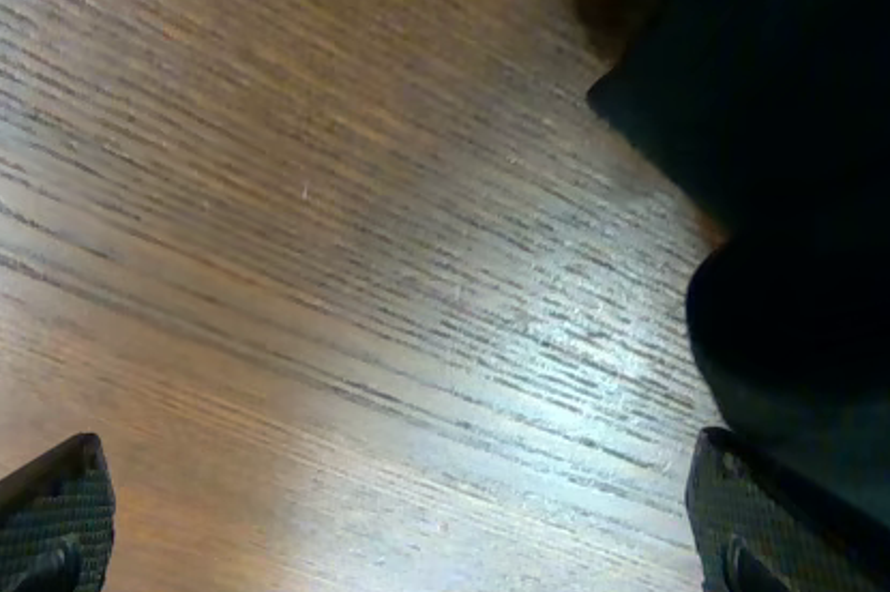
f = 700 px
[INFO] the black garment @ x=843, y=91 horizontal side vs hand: right
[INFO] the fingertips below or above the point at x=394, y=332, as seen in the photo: below
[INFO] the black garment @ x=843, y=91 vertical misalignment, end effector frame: up: 0.050 meters
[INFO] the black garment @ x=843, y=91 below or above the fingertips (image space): above
